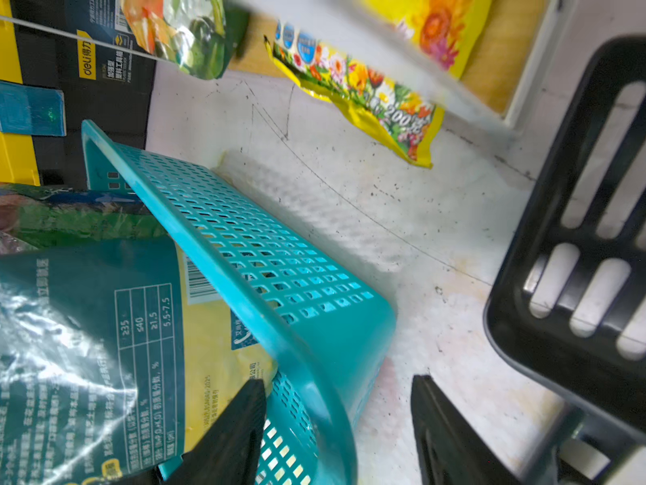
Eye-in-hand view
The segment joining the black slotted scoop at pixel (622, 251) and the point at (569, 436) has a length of 7 cm.
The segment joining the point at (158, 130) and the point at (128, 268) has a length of 32 cm.
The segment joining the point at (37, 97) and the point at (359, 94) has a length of 43 cm.
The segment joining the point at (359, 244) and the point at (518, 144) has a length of 11 cm.
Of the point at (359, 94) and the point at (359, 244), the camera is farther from the point at (359, 244).
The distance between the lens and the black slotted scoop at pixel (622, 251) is 10 cm.
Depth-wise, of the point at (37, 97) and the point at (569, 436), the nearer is the point at (569, 436).
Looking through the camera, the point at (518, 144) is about 12 cm away.
